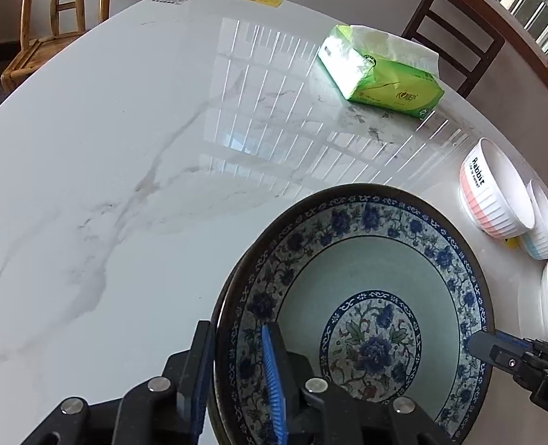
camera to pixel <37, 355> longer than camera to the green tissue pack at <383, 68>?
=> No.
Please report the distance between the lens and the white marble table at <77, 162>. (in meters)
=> 0.17 m.
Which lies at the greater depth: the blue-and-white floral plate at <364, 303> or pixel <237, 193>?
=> Pixel <237, 193>.
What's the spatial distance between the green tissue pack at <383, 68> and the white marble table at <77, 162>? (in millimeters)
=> 300 mm.
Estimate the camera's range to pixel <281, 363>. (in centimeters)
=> 9 cm.
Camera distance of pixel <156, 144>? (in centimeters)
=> 19 cm.
